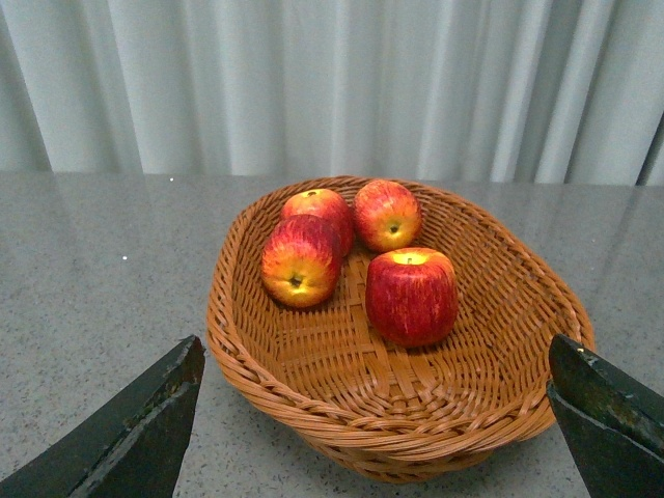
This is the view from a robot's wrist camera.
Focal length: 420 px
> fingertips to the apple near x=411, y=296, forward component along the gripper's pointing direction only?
14.2 centimeters
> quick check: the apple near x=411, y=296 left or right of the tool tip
Right
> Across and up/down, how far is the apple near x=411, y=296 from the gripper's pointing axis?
Right by 4.3 centimeters, down by 8.8 centimeters
